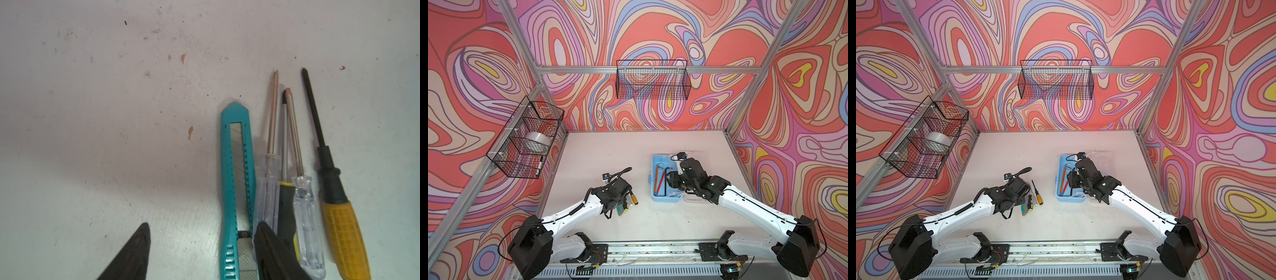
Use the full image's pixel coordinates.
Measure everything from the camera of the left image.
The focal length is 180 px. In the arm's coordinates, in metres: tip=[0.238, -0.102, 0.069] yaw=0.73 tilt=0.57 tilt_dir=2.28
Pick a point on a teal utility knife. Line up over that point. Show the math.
Teal utility knife: pixel (235, 182)
Spot straight below the gripper: (198, 202)
Error right in the image ≈ 0.031 m
Error up in the image ≈ 0.018 m
Image right, in the arm's axes = (cos(yaw), sin(yaw)) = (cos(0.73), sin(0.73)) = (0.745, 0.667)
Image up, in the arm's axes = (-sin(yaw), cos(yaw)) = (-0.667, 0.745)
Move = error right · image right + error up · image up = 0.031 · (0.745, 0.667) + 0.018 · (-0.667, 0.745) = (0.011, 0.034) m
Target = tip + move = (0.238, -0.102) + (0.011, 0.034) = (0.249, -0.068) m
Distance to move = √(0.011² + 0.034²) = 0.036 m
Lined up before moving (within 0.02 m)? 0.036 ≥ 0.02, so no
